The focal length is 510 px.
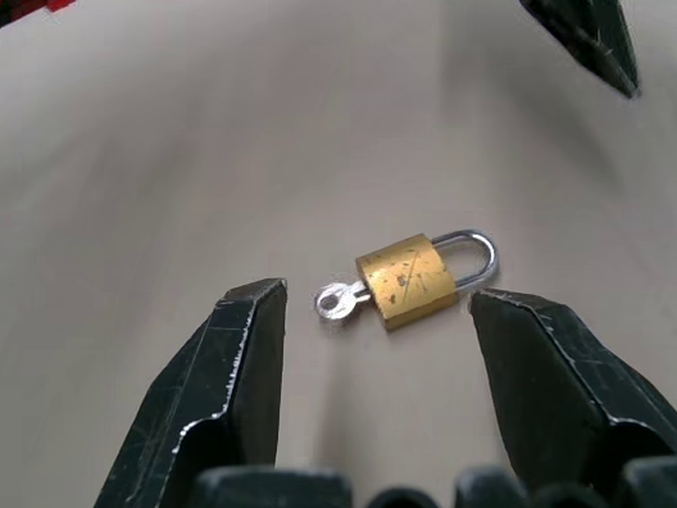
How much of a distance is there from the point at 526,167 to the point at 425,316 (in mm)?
65

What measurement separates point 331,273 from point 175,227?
0.059 metres

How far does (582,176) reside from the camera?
16.3 centimetres

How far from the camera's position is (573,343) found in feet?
0.232

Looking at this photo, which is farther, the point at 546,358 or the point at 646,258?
the point at 646,258

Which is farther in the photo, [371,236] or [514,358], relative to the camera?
[371,236]

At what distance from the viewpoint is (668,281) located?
139mm

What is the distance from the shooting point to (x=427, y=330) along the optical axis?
14.1 cm

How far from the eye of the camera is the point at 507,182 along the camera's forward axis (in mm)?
166

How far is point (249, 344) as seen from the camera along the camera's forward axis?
7.1 cm

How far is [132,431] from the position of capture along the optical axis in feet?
0.201

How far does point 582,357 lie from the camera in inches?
2.69

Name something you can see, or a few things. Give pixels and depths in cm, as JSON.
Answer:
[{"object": "small silver key", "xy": [339, 300], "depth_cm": 14.9}, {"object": "brass padlock", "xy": [418, 276], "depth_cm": 14.7}]

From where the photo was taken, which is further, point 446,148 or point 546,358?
point 446,148

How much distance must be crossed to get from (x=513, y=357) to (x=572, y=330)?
0.013m

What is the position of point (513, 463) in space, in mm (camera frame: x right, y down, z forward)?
(30, 36, 85)

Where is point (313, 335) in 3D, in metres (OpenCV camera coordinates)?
(-0.007, 0.023, 0.144)
